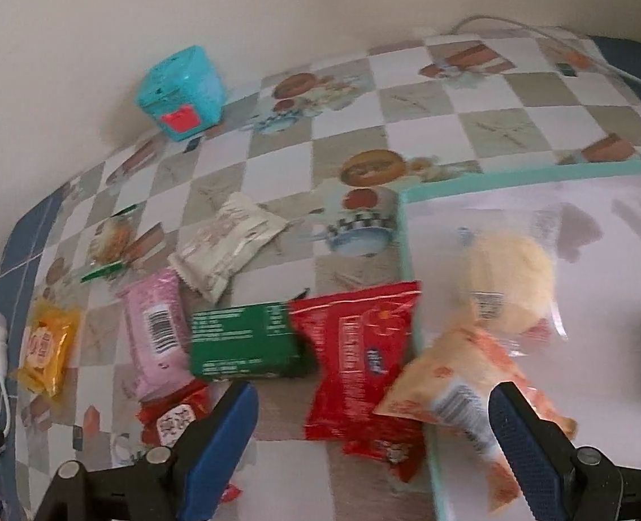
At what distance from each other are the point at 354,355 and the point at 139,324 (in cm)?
16.3

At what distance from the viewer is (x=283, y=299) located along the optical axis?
23.7 centimetres

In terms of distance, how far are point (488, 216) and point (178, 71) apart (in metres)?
0.34

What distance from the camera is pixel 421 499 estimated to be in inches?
5.95

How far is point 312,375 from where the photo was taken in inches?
8.07

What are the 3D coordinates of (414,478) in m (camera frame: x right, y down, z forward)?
(0.048, 0.119, 0.158)

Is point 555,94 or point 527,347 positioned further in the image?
point 555,94

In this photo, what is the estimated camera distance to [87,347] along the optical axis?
0.943 ft

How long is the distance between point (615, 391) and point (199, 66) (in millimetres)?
468

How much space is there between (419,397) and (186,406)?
148mm

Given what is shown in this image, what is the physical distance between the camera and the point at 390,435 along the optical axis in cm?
15.8

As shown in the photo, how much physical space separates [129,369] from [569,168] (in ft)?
1.23

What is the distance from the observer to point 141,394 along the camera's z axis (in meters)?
0.21

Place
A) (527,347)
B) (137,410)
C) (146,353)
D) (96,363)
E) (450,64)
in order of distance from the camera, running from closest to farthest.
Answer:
(527,347) < (146,353) < (137,410) < (96,363) < (450,64)

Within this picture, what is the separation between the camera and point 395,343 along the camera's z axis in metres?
0.15

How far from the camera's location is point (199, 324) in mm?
207

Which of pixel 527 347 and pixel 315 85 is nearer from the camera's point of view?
pixel 527 347

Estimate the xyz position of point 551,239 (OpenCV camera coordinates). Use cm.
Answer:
(14.9, -1.7, 19.0)

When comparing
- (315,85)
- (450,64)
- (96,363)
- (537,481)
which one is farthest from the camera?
(315,85)

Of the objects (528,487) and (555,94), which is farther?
(555,94)

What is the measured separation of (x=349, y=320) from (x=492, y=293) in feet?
0.23

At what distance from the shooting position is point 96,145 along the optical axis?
0.45 metres

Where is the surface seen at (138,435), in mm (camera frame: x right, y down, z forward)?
(-151, 133, 224)
